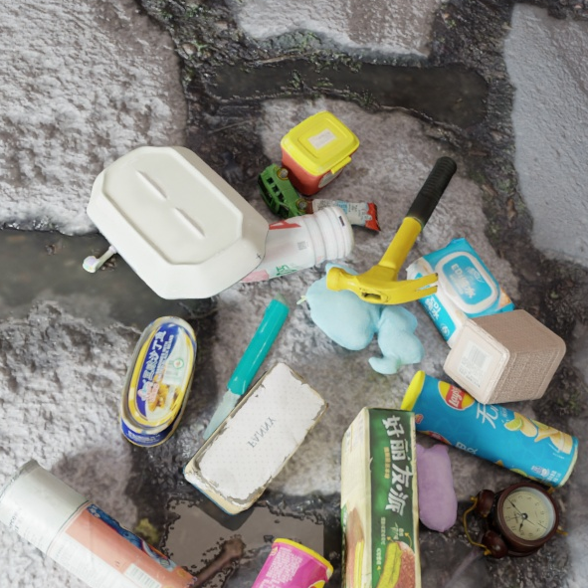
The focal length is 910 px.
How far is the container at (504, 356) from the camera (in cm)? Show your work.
Edges: (447, 356), (564, 356)
Actual size across the view ≈ 14.2 cm
Size in the image = 564 - 447 = 117 px
Depth = focal length * actual size / size in the image = 910 * 14.2 / 117 = 110.4 cm
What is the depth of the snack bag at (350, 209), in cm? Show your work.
Edges: (307, 202), (378, 222)
Actual size across the view ≈ 9.9 cm
Size in the image = sqrt((378 - 307)^2 + (222 - 202)^2) = 74 px
Depth = focal length * actual size / size in the image = 910 * 9.9 / 74 = 121.7 cm
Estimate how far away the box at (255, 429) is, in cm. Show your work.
Edges: (304, 381), (206, 497)
Actual size across the view ≈ 17.3 cm
Size in the image = sqrt((304 - 206)^2 + (497 - 381)^2) = 152 px
Depth = focal length * actual size / size in the image = 910 * 17.3 / 152 = 103.6 cm
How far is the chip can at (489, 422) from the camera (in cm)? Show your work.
Edges: (404, 393), (574, 466)
Actual size across the view ≈ 22.4 cm
Size in the image = sqrt((574 - 404)^2 + (466 - 393)^2) = 185 px
Depth = focal length * actual size / size in the image = 910 * 22.4 / 185 = 110.2 cm
